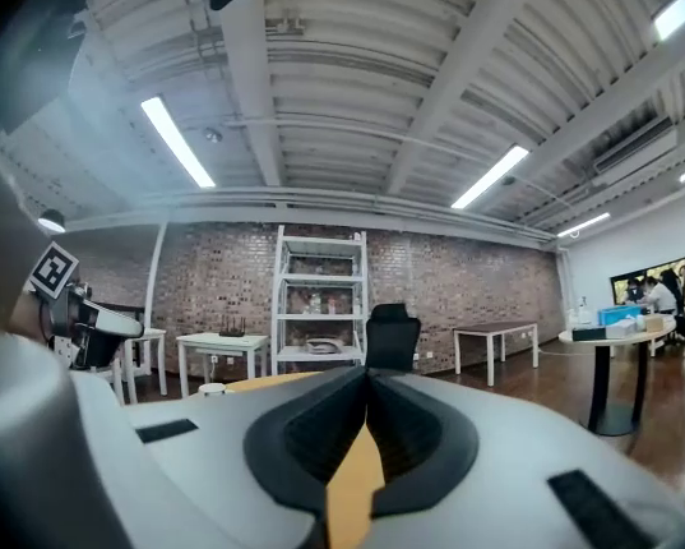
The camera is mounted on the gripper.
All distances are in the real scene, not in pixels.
The estimated distance from point column 285, row 241 to point column 388, row 106 is 178 cm.
The estimated distance from point column 336, row 178 to point column 519, row 220 is 384 cm.
The estimated distance from point column 505, row 335 to point column 384, row 364 is 293 cm.
Point column 336, row 178 appears at a camera distance of 263 cm.
